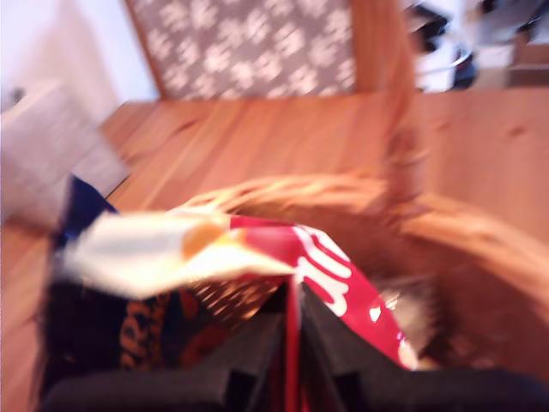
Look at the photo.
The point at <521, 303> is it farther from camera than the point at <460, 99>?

no

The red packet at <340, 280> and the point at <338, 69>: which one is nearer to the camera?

red packet at <340, 280>

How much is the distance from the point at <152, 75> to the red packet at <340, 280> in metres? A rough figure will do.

0.51

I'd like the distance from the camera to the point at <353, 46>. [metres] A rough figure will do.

0.43

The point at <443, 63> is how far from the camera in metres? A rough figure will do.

1.05

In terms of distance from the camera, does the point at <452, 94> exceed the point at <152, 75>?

no

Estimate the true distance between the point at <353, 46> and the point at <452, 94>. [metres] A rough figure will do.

0.12

